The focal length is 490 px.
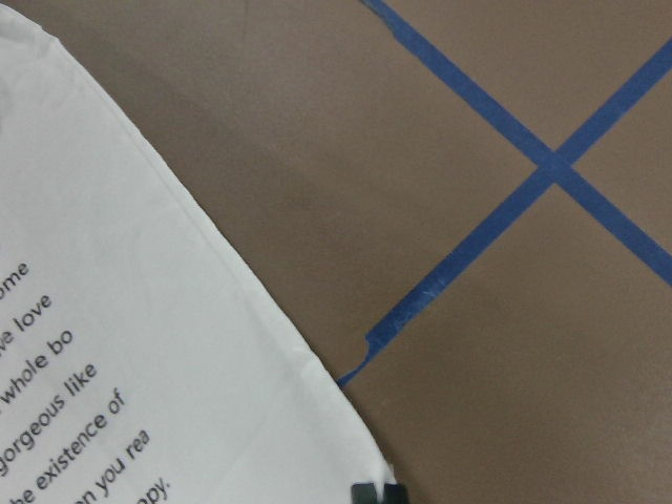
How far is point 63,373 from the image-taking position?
9.69 inches

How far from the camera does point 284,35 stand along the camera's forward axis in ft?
0.845

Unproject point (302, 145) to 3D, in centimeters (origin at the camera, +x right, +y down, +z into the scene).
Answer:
(-1.8, -5.4, 24.8)

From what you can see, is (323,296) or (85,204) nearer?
(323,296)

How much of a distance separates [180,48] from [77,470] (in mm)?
224

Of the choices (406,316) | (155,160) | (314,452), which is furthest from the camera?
(155,160)

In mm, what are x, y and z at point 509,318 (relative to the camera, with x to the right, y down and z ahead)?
(78, 31, 220)

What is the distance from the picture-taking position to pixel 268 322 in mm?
233

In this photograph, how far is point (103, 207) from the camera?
25.8 centimetres

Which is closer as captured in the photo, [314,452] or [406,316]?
[314,452]

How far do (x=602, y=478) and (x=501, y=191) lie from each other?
0.131m

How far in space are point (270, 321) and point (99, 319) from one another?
0.298ft

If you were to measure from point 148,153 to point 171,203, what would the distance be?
31 mm

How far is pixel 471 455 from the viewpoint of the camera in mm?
215

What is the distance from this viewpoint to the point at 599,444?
0.207m

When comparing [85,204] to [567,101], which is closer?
[567,101]

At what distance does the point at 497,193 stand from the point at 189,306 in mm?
159

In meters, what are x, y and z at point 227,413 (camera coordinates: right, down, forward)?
(-0.051, 0.076, 0.227)

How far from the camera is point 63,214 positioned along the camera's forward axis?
262 millimetres

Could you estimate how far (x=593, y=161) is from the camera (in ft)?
0.733

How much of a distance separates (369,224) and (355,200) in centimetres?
1.4

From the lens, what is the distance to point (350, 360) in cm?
22.9

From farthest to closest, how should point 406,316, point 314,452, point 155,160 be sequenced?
point 155,160, point 406,316, point 314,452
